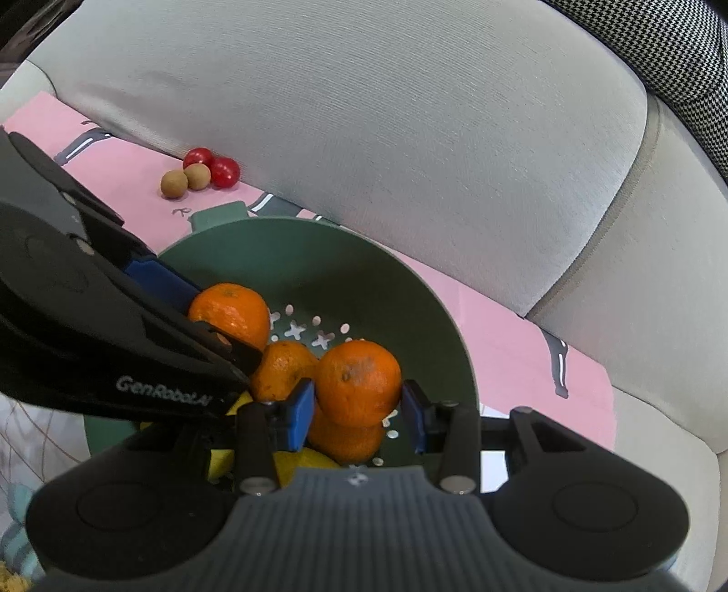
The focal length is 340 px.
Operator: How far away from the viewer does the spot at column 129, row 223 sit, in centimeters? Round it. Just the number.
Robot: 23
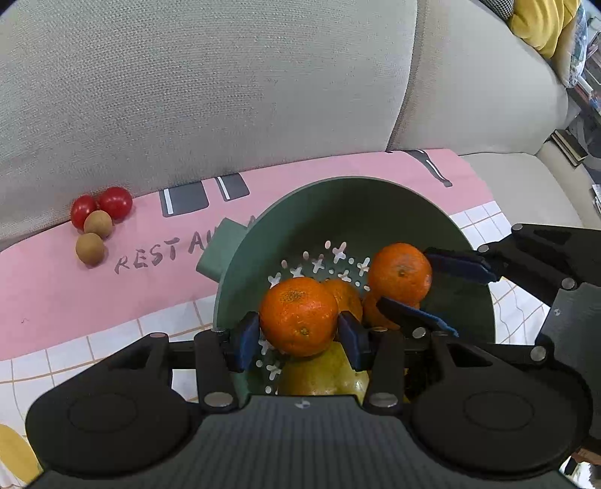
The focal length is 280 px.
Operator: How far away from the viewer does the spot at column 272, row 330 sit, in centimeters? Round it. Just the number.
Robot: 13
